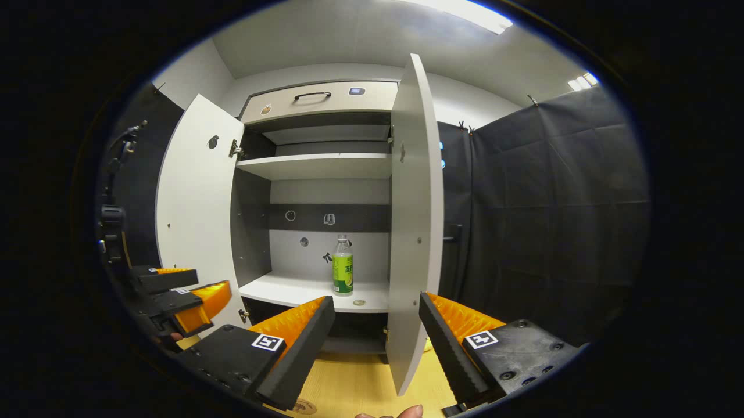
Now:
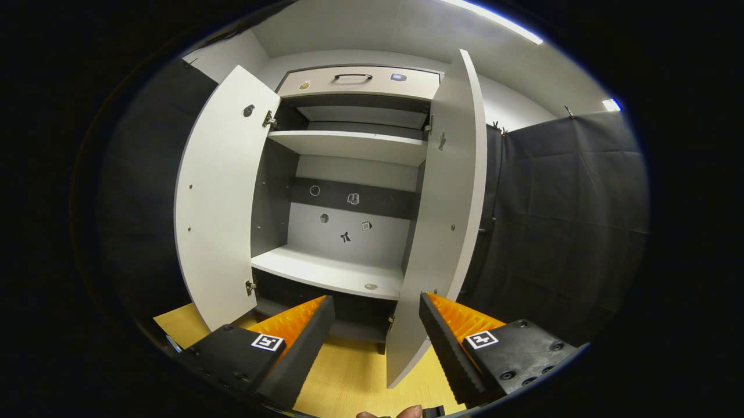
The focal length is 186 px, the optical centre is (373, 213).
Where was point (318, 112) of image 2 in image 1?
[283, 136]
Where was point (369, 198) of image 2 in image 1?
[345, 217]
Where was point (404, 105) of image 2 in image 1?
[365, 120]
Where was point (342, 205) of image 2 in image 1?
[319, 227]
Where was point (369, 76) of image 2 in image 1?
[328, 94]
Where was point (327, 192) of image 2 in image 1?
[303, 216]
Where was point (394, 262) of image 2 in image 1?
[378, 275]
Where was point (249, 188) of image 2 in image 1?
[225, 219]
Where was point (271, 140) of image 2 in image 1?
[240, 170]
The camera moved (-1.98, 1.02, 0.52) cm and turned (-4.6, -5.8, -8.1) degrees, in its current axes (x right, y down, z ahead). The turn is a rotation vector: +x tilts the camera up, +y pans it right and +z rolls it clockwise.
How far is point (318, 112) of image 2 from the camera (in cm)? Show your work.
In image 1: (283, 136)
Lens distortion: too large to triangulate
Depth by eye: about 58.2 cm
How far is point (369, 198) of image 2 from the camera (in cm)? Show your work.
In image 1: (345, 217)
Lens distortion: small
Corrected for the turn = (345, 217) rotated by (4.6, 5.8, 8.1) degrees = (365, 199)
Parallax in x = 365 - 369 = -4 px, too small to triangulate
Depth by eye: about 74.9 cm
